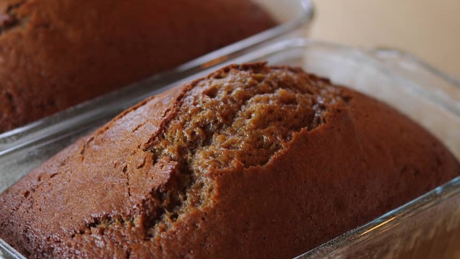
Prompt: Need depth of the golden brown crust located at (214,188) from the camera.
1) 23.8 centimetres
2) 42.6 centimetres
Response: 2)

